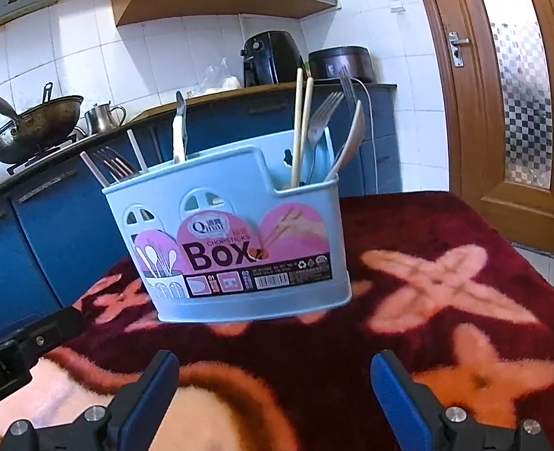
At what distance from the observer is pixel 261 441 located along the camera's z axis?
0.416ft

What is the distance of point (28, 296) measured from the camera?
0.489 m

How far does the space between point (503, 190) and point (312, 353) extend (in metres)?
1.468

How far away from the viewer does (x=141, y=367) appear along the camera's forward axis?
0.199 metres

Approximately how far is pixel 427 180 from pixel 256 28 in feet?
4.037

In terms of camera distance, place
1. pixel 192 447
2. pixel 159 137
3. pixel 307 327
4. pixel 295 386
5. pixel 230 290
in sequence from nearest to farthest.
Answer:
pixel 192 447, pixel 295 386, pixel 307 327, pixel 230 290, pixel 159 137

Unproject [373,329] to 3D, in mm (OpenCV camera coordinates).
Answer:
(70, 73, 196)

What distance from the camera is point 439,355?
154 mm

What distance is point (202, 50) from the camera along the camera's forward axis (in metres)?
1.206

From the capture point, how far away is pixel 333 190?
208 millimetres

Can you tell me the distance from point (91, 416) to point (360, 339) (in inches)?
6.83

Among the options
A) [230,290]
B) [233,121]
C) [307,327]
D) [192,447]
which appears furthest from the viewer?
[233,121]

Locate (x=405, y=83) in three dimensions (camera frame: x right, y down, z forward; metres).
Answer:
(0.652, -0.764, 1.315)

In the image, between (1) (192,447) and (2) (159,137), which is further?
(2) (159,137)

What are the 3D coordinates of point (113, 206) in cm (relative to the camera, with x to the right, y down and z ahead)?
(-13.9, -2.1, 22.7)

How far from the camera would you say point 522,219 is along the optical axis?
108.2 cm

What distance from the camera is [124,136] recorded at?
618mm

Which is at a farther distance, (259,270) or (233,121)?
(233,121)

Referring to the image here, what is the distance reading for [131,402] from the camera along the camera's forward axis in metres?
0.071

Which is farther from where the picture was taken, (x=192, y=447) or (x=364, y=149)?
(x=364, y=149)

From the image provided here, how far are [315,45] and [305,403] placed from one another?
1.890 meters

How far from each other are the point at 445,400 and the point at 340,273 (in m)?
0.130

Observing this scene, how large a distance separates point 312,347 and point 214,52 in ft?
4.750
